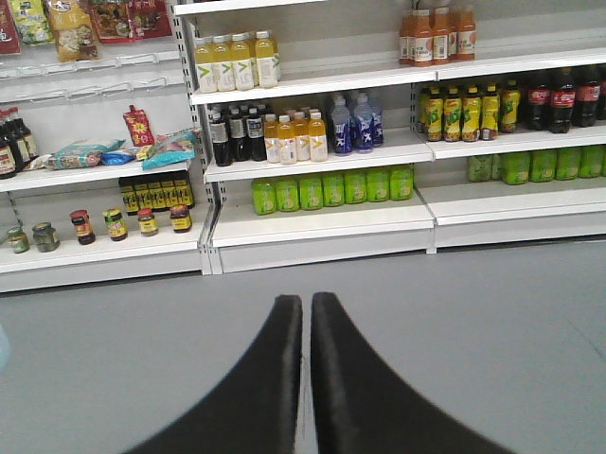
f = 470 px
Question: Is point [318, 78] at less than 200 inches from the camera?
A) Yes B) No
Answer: A

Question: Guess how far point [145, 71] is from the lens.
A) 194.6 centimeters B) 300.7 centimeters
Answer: A

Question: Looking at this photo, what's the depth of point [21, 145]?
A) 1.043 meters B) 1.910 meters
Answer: B

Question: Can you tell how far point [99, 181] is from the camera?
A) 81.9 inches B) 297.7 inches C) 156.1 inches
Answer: A

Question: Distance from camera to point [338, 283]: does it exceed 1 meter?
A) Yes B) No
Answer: A

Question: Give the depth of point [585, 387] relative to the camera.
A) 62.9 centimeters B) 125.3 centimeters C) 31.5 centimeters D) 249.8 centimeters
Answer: B

